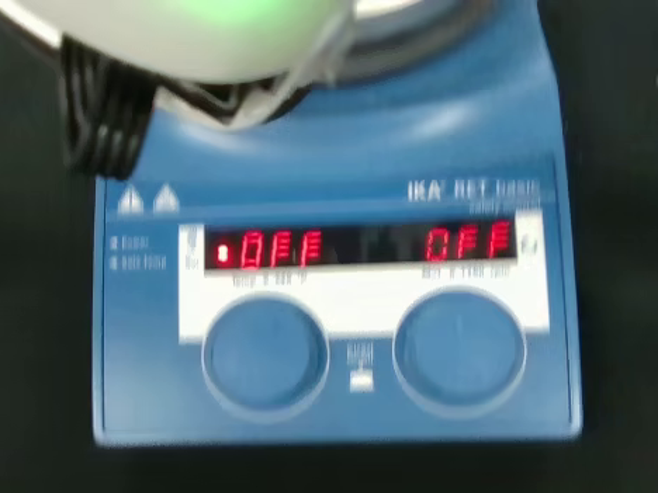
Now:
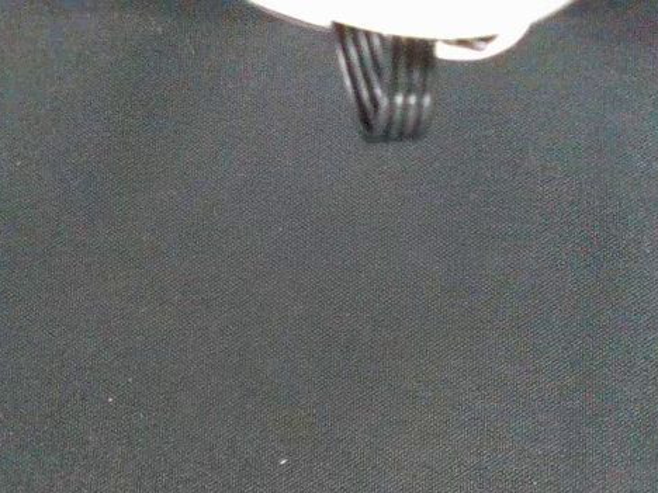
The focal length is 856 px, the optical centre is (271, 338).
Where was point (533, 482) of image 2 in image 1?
out of view
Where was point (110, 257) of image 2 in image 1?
out of view
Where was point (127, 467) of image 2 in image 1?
out of view
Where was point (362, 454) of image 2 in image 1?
out of view
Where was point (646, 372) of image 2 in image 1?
out of view
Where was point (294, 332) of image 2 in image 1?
out of view
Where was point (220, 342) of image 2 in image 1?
out of view
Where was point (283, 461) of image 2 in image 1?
out of view
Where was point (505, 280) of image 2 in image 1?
out of view
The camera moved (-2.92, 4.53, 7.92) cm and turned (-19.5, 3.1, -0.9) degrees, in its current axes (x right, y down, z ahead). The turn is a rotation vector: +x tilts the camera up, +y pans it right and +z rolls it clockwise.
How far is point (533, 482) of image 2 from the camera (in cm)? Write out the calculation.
In image 1: out of view, so can't triangulate
Depth by eye ~ 20.3 cm
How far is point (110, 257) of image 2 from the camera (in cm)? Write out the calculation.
In image 1: out of view, so can't triangulate
Depth by eye ~ 21.0 cm
